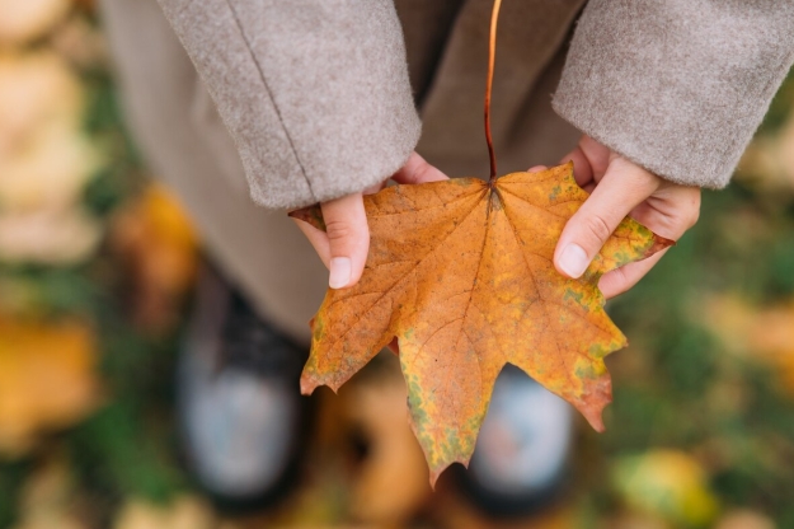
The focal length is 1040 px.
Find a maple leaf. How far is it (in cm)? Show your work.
Location: (473, 300)
Edges: (301, 380), (644, 228)
Apparent span = sqrt((644 - 301)^2 + (380 - 228)^2) = 375 px
Physical span: about 17.7 cm
Distance from the camera = focal length * physical span / apparent span = 1040 * 17.7 / 375 = 49.1 cm
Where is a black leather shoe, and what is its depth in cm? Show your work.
Location: (240, 401)
Edges: (215, 271), (255, 508)
Apparent span = sqrt((255 - 215)^2 + (508 - 271)^2) = 240 px
Physical span: about 19.6 cm
Distance from the camera = focal length * physical span / apparent span = 1040 * 19.6 / 240 = 84.9 cm
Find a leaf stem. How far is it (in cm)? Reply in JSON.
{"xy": [492, 45], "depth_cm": 47.2}
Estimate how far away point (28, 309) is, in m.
0.864
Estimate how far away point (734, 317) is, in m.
0.912
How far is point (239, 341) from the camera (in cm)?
86.6
